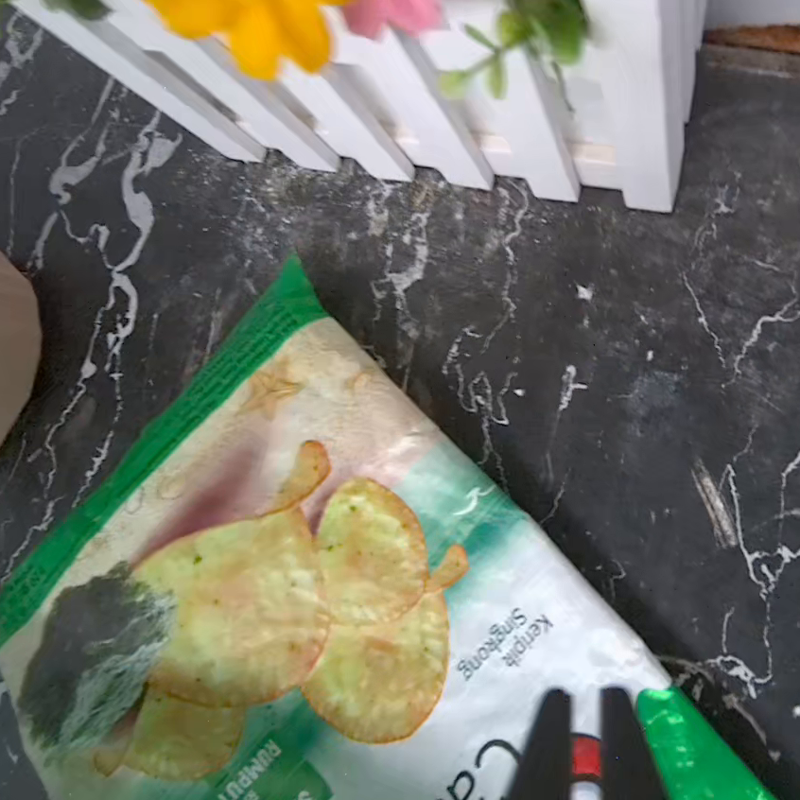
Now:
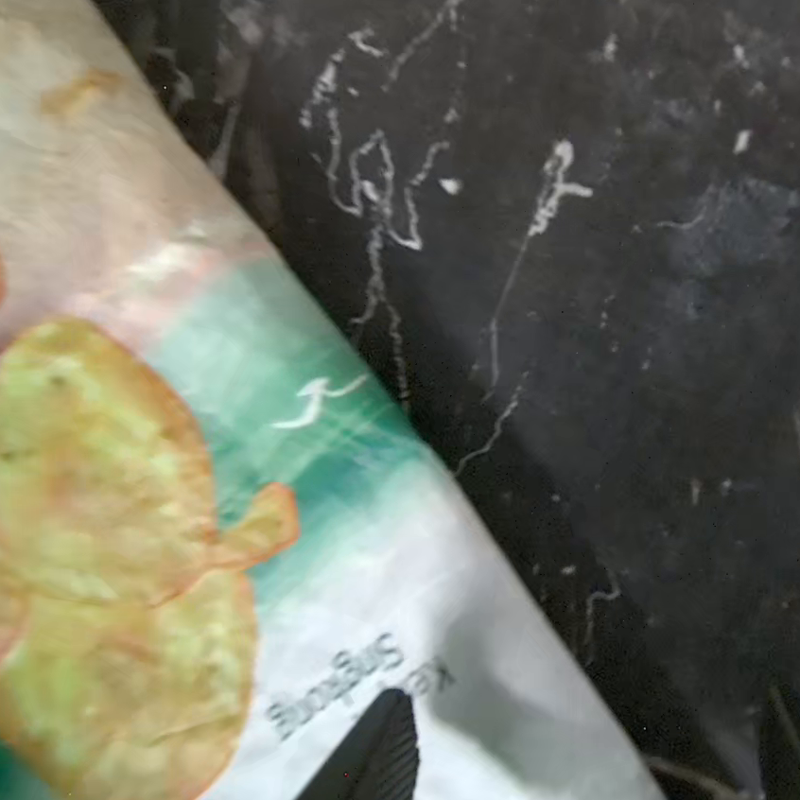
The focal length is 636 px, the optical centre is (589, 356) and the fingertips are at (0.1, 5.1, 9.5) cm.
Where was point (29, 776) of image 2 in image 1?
[329, 731]
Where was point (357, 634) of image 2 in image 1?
[501, 613]
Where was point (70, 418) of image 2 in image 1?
[359, 525]
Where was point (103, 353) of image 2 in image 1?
[375, 491]
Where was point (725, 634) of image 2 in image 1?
[677, 584]
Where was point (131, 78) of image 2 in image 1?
[376, 367]
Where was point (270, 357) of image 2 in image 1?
[452, 482]
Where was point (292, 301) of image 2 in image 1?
[458, 455]
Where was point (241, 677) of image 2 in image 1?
[442, 651]
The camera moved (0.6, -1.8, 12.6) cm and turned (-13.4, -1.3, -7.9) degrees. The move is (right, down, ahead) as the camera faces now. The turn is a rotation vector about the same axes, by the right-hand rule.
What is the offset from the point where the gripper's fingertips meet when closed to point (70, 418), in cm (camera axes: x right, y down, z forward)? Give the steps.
Same point in image 1: (359, 525)
Lens distortion: small
Corrected for the turn = (359, 525) rotated by (13.4, 1.3, 7.9) degrees = (371, 341)
Shift in x = 371 - 70 = 301 px
Pixels from centre = 371 - 589 = -218 px
Depth = (focal length * move right - pixels from centre * move ahead) / shift = (636 * 0.6 - (-218) * 12.6) / 301 = (381.6 - (-2746.8)) / 301 = 3128.4 / 301 = 10.4 cm
Right of the camera = (x - centre x) * depth / focal length = (70 - 589) * 10.4 / 636 = -8.5 cm
Down from the camera = (y - centre y) * depth / focal length = (418 - 356) * 10.4 / 636 = 1.0 cm
Offset = (right, down, depth) - fingertips = (-8.5, 1.0, 10.4) - (0.1, 5.1, 9.5) = (-8.6, -4.1, 0.9) cm
If I closed now, would that point be between the fingertips? no
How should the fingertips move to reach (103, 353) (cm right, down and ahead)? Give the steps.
Same point in image 1: (375, 491)
Lens distortion: small
Corrected for the turn = (375, 491) rotated by (13.4, 1.3, 7.9) degrees = (388, 311)
Shift in x = 388 - 103 = 285 px
Pixels from centre = 388 - 589 = -201 px
Depth = (focal length * move right - pixels from centre * move ahead) / shift = (636 * 0.6 - (-201) * 12.6) / 285 = (381.6 - (-2532.6)) / 285 = 2914.2 / 285 = 10.2 cm
Right of the camera = (x - centre x) * depth / focal length = (103 - 589) * 10.2 / 636 = -7.8 cm
Down from the camera = (y - centre y) * depth / focal length = (353 - 356) * 10.2 / 636 = 0.0 cm
Offset = (right, down, depth) - fingertips = (-7.8, 0.0, 10.2) - (0.1, 5.1, 9.5) = (-7.9, -5.1, 0.7) cm
If I closed now, would that point be between the fingertips? no
